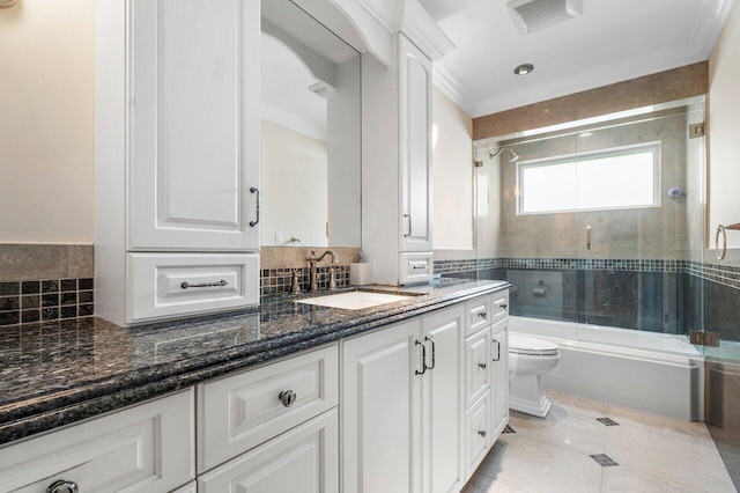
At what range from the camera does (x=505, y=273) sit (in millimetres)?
3832

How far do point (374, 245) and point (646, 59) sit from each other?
2.56 meters

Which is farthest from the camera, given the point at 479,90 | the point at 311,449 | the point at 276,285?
the point at 479,90

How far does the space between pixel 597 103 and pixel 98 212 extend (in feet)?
11.2

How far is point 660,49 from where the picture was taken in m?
2.50

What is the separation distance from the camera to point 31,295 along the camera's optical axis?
897 mm

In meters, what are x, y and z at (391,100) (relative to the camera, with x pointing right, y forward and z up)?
(0.12, 1.98, 0.83)

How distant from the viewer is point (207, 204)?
3.40 feet

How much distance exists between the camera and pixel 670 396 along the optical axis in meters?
2.39

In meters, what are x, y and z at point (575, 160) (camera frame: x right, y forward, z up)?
(2.04, 3.46, 0.86)

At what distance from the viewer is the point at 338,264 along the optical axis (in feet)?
6.18

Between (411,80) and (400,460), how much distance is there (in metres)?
1.92

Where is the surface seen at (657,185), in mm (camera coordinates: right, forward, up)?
(2530, 3061, 535)

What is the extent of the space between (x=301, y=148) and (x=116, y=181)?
0.96 metres

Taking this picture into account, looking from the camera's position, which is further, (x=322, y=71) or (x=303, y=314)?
(x=322, y=71)

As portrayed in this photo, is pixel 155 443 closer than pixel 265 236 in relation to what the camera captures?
Yes

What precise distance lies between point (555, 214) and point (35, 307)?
3.95 metres

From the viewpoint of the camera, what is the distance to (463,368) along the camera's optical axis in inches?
63.1

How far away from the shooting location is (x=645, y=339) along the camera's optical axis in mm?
2949

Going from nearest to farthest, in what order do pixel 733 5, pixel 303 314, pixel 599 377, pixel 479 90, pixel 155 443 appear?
pixel 155 443, pixel 303 314, pixel 733 5, pixel 599 377, pixel 479 90

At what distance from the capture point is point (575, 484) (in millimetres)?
1719

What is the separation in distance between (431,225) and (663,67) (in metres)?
2.18
